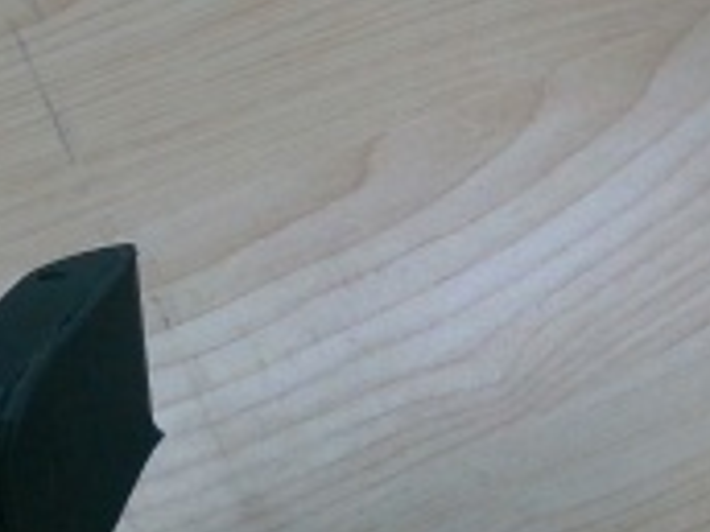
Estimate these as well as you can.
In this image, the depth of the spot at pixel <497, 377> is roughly 188 mm.
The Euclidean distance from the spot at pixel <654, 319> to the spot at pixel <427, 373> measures 52 mm.
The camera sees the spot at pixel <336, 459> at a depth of 179 mm.
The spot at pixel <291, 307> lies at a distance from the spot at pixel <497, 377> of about 48 mm.
